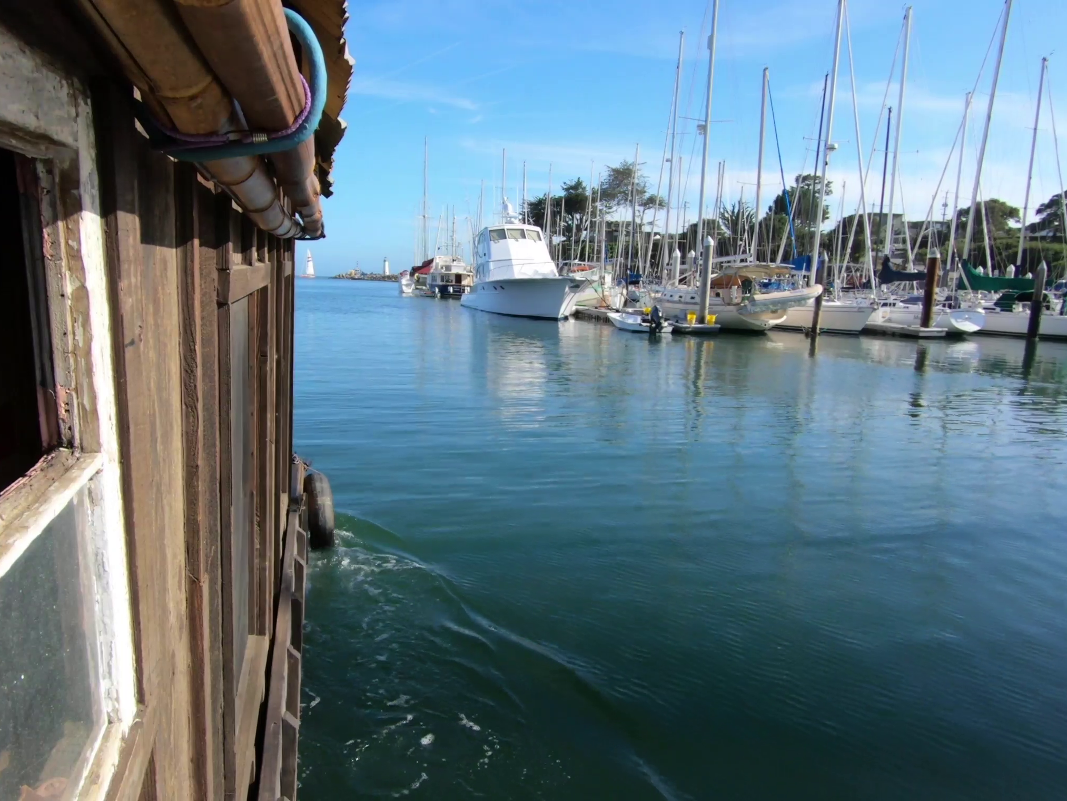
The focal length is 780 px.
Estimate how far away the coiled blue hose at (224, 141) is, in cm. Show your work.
Opposite edges: (154, 148), (319, 41)
Real size ≈ 37.5 cm
Apparent size = √((319 − 154)² + (148 − 41)²) = 197 px
Distance from the camera = focal length × real size / apparent size = 780 × 37.5 / 197 = 148.5 cm
